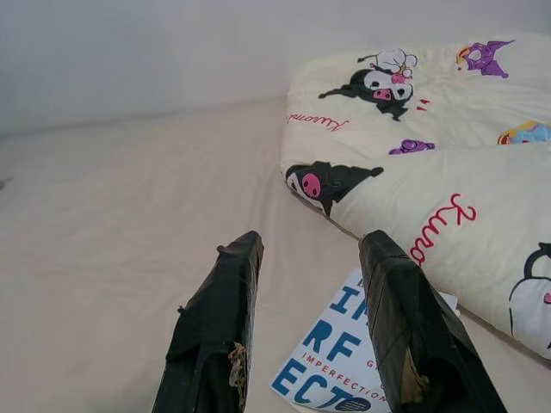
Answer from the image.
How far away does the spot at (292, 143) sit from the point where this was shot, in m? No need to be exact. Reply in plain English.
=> Estimated at 0.69 m.
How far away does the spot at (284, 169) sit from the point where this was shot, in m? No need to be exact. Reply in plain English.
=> Estimated at 0.64 m.
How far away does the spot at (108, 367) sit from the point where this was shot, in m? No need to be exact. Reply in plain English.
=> Estimated at 0.47 m.
